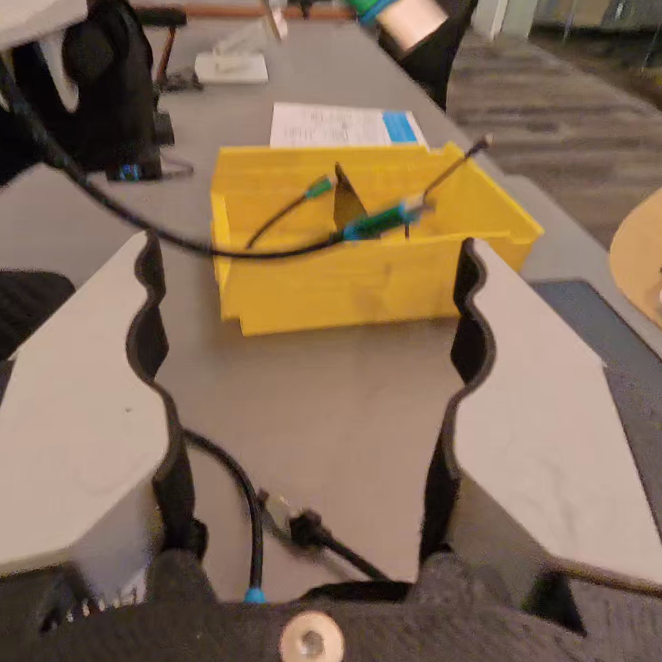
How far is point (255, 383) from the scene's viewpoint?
0.452 meters

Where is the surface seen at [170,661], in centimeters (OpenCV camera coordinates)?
(-1.5, 3.0, 5.1)

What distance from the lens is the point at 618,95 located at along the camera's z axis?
11.539 feet

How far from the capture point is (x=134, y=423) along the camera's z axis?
78mm

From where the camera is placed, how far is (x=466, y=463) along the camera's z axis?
0.244ft

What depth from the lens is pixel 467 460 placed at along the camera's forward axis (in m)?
0.075

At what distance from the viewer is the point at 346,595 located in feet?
1.084

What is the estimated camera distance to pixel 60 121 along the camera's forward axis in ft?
0.933

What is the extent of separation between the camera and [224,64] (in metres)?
1.176

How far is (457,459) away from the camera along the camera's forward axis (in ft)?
0.246

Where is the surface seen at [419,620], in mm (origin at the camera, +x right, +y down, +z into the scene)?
(9, 28, 55)
